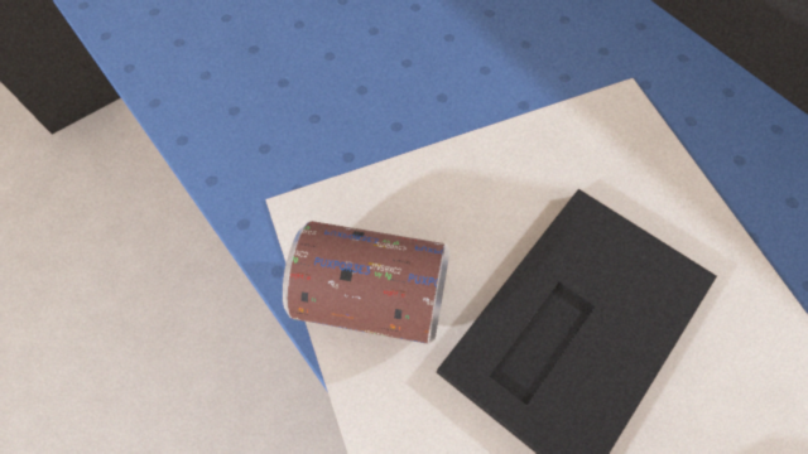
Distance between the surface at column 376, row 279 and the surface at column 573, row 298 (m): 0.16 meters
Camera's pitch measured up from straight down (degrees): 26 degrees
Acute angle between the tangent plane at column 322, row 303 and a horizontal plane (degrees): 54 degrees
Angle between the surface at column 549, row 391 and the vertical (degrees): 90 degrees
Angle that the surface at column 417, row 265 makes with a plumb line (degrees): 83 degrees
